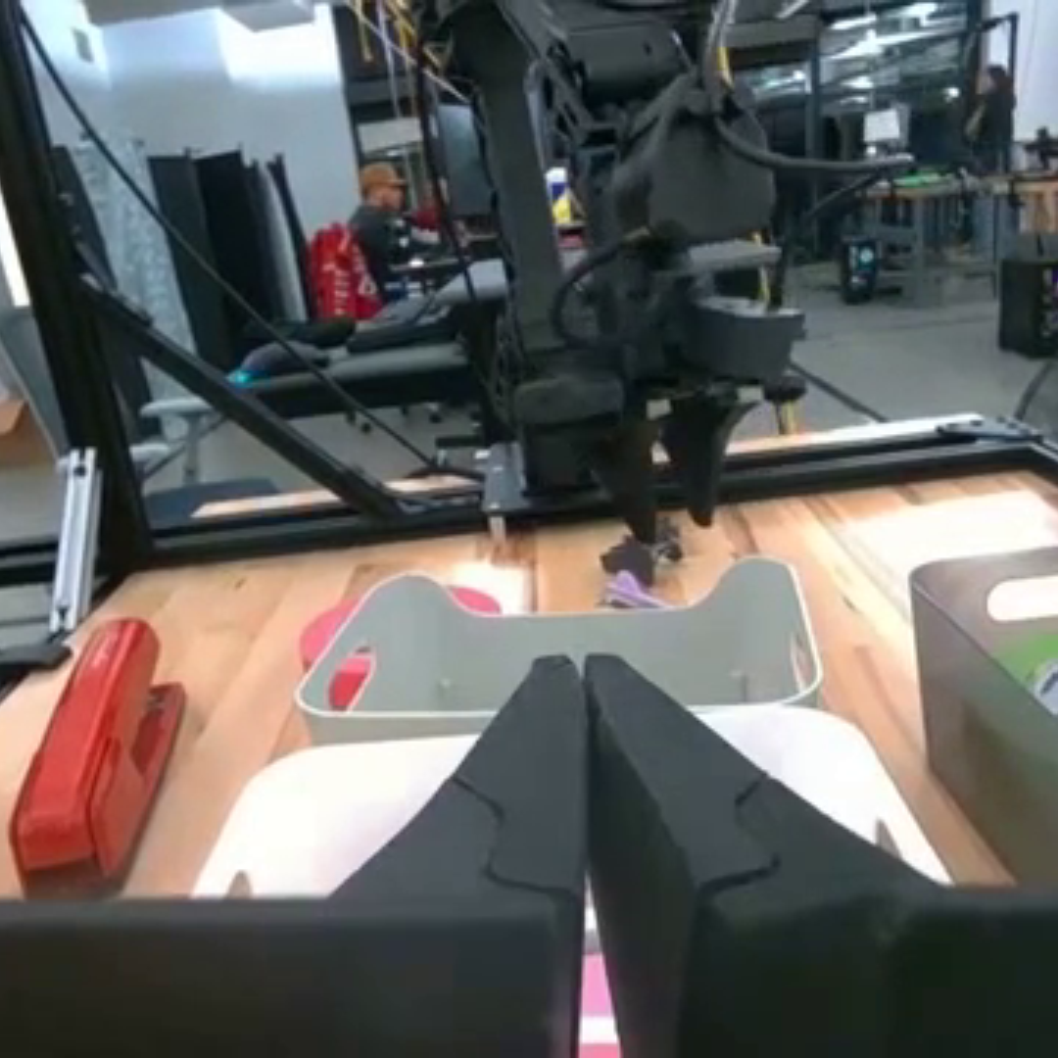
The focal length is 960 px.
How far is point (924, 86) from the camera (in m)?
4.669
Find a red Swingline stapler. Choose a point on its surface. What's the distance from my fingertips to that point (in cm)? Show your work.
Where the fingertips would meet: at (587, 697), depth ≈ 10.9 cm
Red Swingline stapler: at (92, 783), depth ≈ 39.9 cm
Forward = object depth - fingertip depth = 39.9 - 10.9 = 29.0 cm
Right of the fingertips ≈ -18.0 cm
Down from the fingertips ≈ 8.6 cm
Distance = √(forward² + right² + down²) = √(29.0² + (-18.0)² + 8.6²) = 35.2 cm
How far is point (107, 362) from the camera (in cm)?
74.2
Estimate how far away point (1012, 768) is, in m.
0.320
